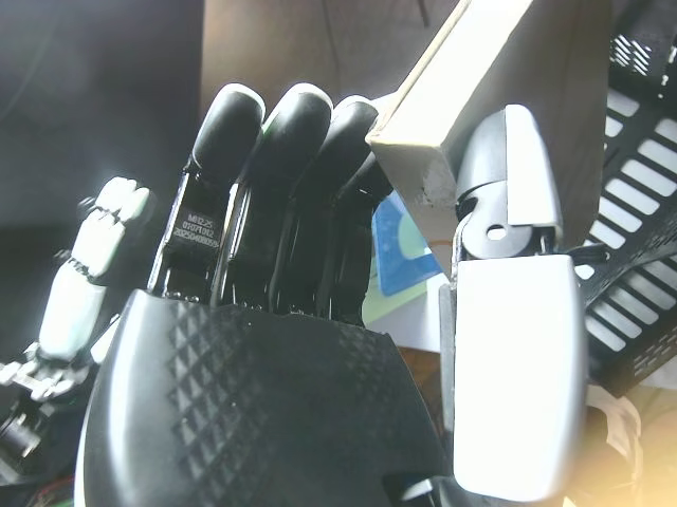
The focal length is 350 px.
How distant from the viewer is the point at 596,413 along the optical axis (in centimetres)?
80.4

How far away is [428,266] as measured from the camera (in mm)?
470
